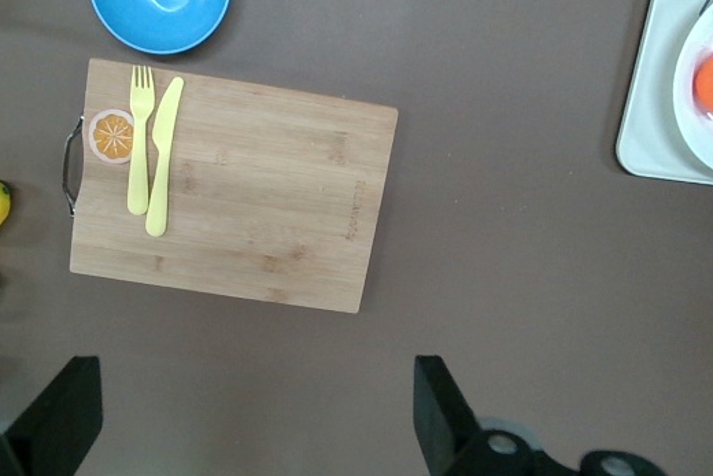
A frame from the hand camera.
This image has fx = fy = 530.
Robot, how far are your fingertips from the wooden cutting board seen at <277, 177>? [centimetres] Distance is 41.7 cm.
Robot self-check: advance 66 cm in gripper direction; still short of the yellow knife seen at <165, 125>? no
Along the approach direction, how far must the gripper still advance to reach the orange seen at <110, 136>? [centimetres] Still 40.5 cm.
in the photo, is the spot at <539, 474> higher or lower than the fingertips The spot at <539, 474> is lower in the photo.
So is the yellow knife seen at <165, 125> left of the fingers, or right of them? Left, that's it.
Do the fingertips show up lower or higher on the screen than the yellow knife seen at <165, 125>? The fingertips are lower in the frame.
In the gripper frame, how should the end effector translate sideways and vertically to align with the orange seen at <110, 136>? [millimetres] The alignment correction needed for the orange seen at <110, 136> in the gripper frame is 183 mm to the left and 59 mm up.
